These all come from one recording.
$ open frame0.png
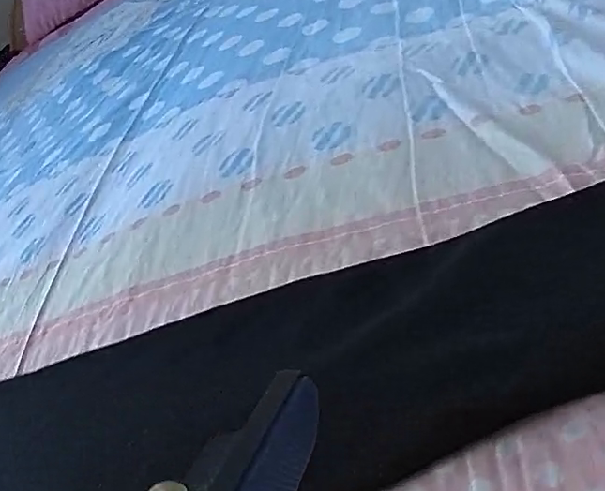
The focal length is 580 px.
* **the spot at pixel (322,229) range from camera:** 0.34 metres
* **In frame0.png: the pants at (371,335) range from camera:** 0.25 metres
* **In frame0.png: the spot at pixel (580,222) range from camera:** 0.25 metres
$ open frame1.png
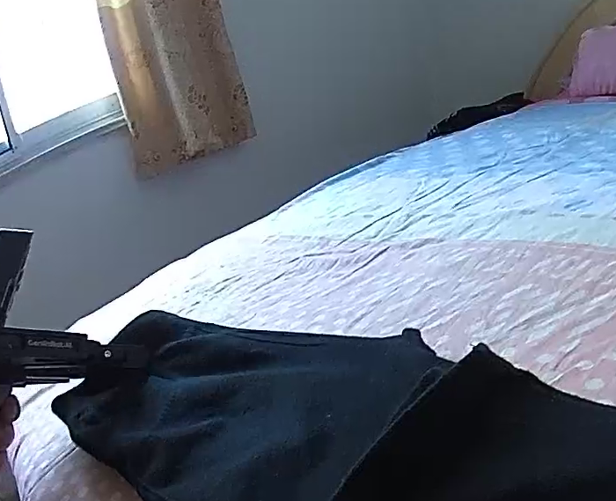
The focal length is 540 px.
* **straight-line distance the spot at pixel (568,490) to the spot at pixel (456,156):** 0.84 metres
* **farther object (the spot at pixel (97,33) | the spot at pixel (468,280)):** The spot at pixel (97,33)
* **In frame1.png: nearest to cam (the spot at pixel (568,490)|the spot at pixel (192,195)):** The spot at pixel (568,490)
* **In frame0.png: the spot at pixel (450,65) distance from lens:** 0.42 metres
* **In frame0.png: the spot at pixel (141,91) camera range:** 0.67 metres
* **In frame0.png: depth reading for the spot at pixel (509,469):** 0.18 metres
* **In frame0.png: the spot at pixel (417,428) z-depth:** 0.21 metres
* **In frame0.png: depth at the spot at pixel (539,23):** 0.41 metres
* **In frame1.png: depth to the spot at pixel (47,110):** 1.51 metres
